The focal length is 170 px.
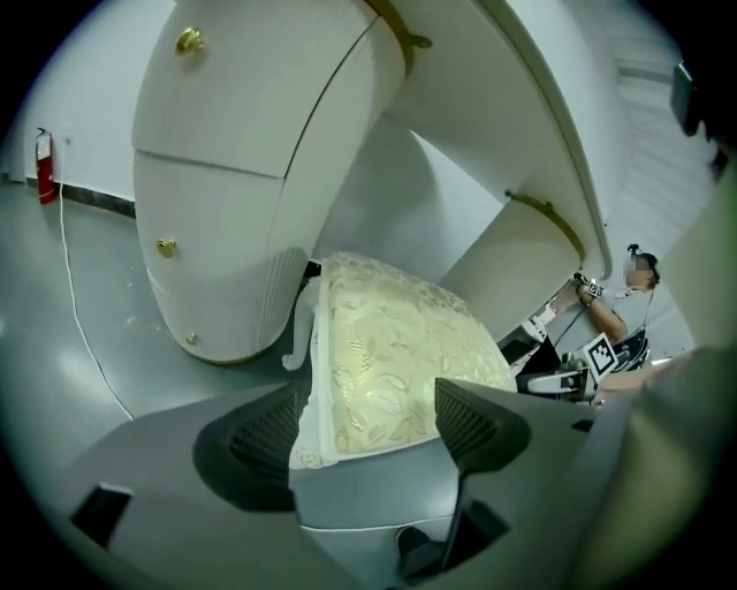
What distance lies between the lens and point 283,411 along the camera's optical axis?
65mm

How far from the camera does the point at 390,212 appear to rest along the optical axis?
678mm

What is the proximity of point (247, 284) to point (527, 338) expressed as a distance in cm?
120.4

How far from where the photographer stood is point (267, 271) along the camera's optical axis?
0.25 m

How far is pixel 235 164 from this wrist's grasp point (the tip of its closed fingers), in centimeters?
24.1

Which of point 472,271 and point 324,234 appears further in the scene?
point 324,234

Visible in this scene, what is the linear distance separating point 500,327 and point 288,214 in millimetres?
554

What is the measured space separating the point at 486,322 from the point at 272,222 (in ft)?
1.76

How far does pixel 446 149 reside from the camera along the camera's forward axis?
0.45m

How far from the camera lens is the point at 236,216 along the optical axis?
170mm

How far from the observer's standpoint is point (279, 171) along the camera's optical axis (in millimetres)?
162

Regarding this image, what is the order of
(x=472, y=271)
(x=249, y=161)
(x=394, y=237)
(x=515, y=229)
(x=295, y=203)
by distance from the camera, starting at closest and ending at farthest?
(x=249, y=161), (x=295, y=203), (x=515, y=229), (x=472, y=271), (x=394, y=237)

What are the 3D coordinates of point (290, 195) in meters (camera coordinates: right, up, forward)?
(-0.103, 0.129, 0.198)

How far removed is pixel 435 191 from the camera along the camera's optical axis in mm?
621

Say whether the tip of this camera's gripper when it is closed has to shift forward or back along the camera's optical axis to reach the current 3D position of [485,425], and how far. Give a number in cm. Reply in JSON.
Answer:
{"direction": "back", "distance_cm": 6.3}

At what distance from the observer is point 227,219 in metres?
0.17

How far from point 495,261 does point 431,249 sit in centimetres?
44.7

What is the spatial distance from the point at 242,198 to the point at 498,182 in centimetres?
64.9

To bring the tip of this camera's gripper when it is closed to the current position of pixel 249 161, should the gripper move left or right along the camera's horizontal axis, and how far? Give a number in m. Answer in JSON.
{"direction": "left", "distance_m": 0.135}

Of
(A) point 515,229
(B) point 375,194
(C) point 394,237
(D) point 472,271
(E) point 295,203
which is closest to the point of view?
(E) point 295,203

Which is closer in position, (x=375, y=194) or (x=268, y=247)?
(x=268, y=247)

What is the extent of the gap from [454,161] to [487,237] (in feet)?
1.15

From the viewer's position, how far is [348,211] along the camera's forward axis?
2.163 ft

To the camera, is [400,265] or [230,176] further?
[400,265]

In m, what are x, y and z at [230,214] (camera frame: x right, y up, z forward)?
(-0.165, 0.095, 0.164)

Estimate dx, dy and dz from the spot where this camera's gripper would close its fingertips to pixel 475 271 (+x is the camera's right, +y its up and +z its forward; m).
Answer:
(0.292, 0.119, 0.340)

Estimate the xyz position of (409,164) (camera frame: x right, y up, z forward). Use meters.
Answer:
(0.144, 0.476, 0.542)
